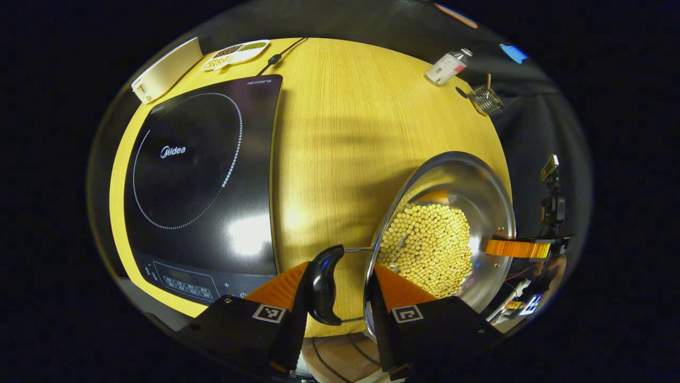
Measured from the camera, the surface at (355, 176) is 221 mm away.
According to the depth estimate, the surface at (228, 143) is 153 mm from the camera.
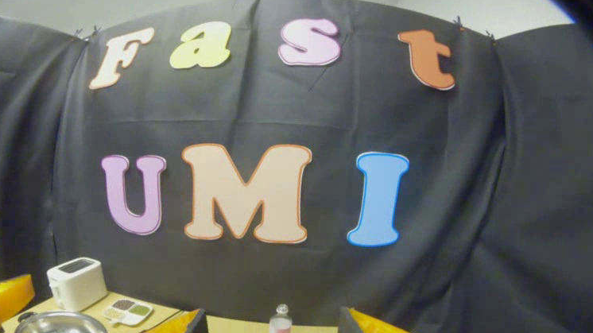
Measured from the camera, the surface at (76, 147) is 711 mm away.
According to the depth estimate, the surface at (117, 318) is 534 mm from the camera.
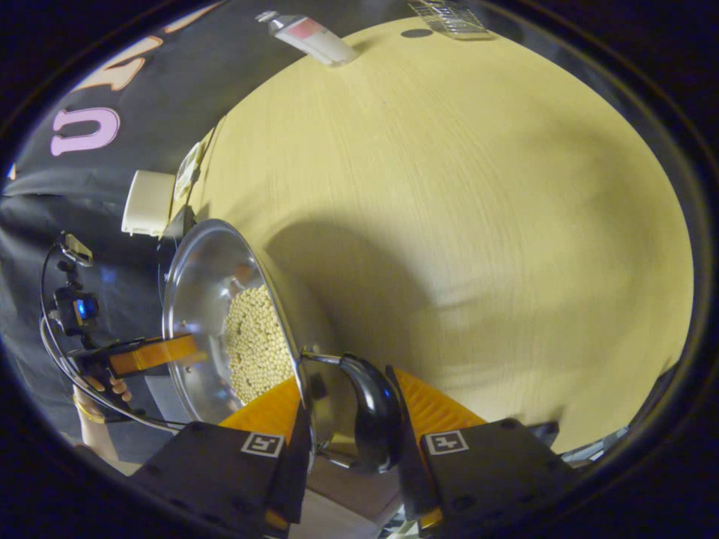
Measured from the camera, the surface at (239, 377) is 231 mm away.
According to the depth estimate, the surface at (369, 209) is 173 mm from the camera.
